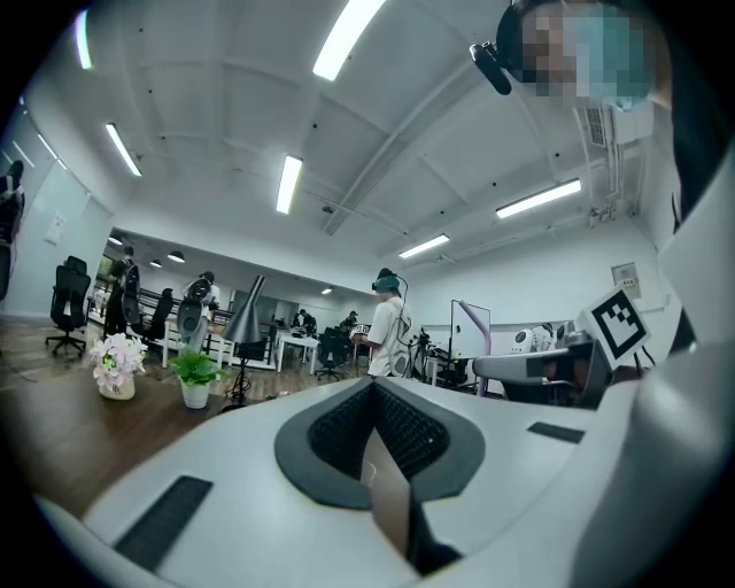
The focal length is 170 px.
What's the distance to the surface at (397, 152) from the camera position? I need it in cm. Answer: Close to 201 cm.
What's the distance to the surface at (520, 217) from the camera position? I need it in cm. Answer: Close to 236 cm.
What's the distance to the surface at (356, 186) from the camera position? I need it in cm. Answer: Close to 272 cm.
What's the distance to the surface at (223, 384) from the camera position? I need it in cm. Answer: Close to 181 cm.
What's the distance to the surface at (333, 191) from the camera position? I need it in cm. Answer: Close to 297 cm.
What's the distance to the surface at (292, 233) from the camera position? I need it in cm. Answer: Close to 367 cm.
